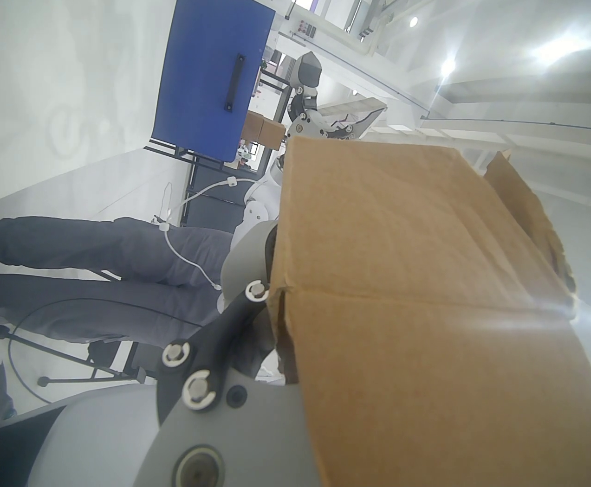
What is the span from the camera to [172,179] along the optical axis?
3310 millimetres

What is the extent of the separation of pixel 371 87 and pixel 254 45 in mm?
5546

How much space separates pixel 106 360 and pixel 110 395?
3.848 ft

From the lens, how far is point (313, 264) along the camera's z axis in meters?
0.072

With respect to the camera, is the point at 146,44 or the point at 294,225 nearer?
the point at 294,225

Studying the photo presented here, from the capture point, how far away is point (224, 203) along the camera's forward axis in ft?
13.758

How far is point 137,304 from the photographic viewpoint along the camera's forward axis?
2.133 ft

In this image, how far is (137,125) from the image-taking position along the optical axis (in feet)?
1.277

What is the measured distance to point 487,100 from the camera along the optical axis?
3.988m

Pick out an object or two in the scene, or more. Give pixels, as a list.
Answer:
- broad creased panel (394, 277)

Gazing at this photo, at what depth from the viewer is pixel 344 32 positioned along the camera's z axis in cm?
446.4

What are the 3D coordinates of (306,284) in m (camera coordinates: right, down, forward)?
(0.003, 0.012, 0.068)

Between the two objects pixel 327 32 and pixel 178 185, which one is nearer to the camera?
pixel 178 185

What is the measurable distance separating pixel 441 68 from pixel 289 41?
127.41 inches

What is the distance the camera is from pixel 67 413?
0.268m

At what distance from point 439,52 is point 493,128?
204.0 centimetres

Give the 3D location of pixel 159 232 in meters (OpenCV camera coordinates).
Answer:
(-0.470, -0.039, 0.740)

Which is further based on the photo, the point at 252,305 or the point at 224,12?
the point at 224,12
